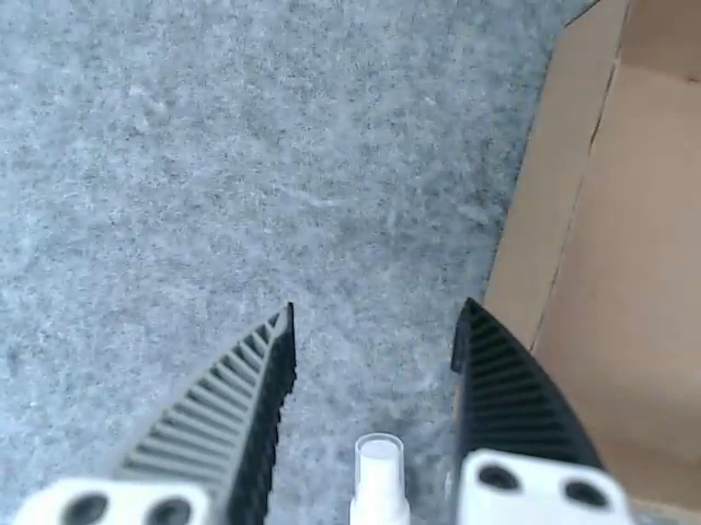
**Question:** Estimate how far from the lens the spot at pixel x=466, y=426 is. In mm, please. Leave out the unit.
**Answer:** 88

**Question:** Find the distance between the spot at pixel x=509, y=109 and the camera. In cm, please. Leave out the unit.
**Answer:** 17.5

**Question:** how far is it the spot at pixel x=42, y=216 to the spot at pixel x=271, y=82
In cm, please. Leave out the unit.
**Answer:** 9.4

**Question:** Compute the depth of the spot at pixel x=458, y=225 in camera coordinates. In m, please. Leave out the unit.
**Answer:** 0.179

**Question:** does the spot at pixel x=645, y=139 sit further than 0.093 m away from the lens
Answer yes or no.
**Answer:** yes

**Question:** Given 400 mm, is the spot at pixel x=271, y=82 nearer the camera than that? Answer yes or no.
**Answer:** yes

